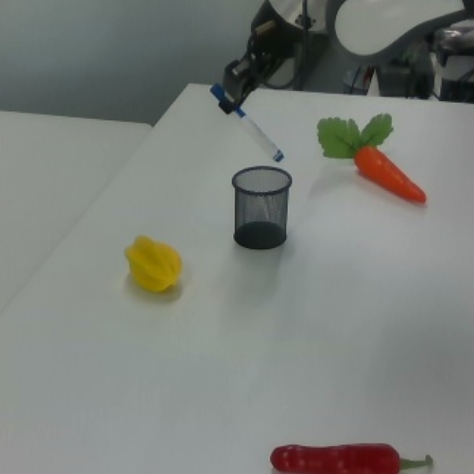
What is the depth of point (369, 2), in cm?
95.0
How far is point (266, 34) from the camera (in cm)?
113.2
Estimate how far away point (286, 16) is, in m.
1.10
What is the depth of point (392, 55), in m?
0.98
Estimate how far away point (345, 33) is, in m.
0.98
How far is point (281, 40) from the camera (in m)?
1.13
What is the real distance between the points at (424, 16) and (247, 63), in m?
0.27
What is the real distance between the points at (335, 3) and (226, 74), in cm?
21.9
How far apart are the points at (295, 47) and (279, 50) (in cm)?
2.1
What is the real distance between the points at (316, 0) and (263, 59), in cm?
11.7
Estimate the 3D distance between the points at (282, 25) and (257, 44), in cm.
4.6
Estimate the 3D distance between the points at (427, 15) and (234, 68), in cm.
28.5
